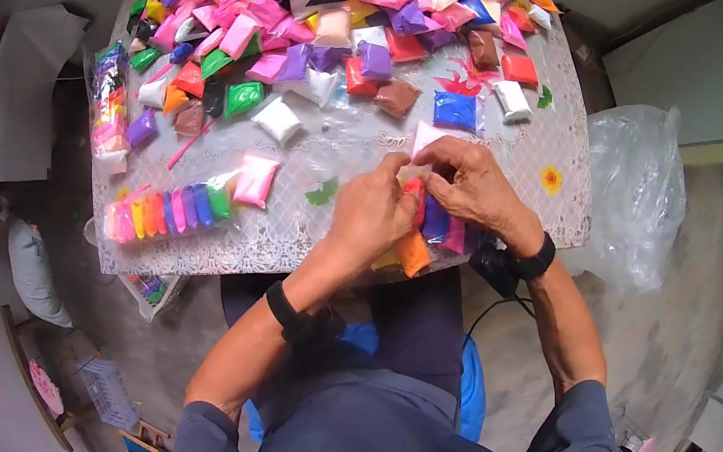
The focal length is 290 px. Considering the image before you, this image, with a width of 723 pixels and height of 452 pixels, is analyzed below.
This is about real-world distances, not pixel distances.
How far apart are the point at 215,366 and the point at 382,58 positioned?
413mm

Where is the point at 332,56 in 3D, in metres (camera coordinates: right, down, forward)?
(-0.040, -0.237, 0.354)

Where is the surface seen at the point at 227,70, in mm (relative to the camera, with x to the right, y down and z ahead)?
(-196, -229, 349)

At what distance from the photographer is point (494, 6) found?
1.089 ft

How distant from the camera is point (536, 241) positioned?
256 millimetres

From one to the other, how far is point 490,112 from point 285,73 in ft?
0.975

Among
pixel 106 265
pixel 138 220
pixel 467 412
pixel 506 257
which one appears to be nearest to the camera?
pixel 506 257

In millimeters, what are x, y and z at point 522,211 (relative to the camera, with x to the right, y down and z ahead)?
(164, -16, 264)

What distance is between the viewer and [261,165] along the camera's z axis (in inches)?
14.29

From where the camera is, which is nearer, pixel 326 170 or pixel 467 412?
pixel 326 170

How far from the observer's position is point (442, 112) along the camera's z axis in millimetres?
368

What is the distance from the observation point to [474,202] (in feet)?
0.892

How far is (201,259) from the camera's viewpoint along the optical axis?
388 mm

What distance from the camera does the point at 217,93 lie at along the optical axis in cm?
34.1

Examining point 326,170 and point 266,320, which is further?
point 326,170

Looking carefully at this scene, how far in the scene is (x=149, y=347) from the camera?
97.6 cm

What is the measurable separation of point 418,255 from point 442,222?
0.177 ft

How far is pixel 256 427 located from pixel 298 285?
51.7cm

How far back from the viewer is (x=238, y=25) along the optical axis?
0.299 metres

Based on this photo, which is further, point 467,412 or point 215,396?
point 467,412

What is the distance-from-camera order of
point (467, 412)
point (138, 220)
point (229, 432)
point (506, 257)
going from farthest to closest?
point (467, 412) → point (138, 220) → point (506, 257) → point (229, 432)

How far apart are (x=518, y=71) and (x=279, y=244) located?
44.5cm

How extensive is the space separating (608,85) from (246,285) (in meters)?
1.740
